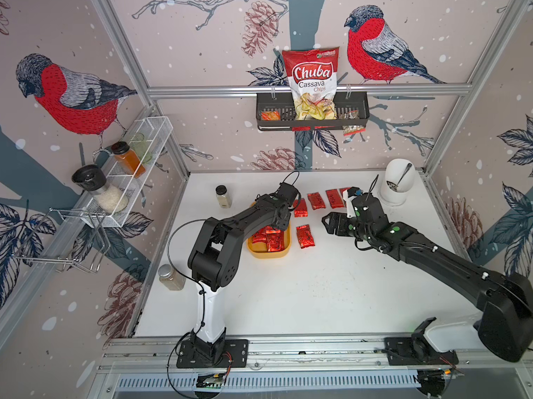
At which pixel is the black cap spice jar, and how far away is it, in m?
(222, 195), 1.033 m
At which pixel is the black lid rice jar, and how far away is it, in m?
(110, 199), 0.661 m
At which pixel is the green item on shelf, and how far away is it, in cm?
(141, 147), 76.8 cm
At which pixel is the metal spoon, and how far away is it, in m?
(394, 187), 1.102 m
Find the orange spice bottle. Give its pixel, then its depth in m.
(129, 162), 0.746 m
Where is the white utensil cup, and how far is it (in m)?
(399, 176), 1.042 m
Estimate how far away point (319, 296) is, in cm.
85.5
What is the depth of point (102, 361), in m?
0.743
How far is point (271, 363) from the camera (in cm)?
73.6
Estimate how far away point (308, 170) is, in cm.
127.7
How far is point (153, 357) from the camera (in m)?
0.754
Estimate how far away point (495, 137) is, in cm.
85.4
